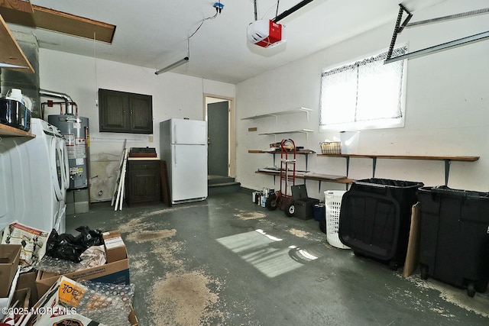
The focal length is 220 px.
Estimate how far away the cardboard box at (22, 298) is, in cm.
138.3
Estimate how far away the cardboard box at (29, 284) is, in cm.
144.0
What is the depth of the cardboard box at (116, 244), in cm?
171.2
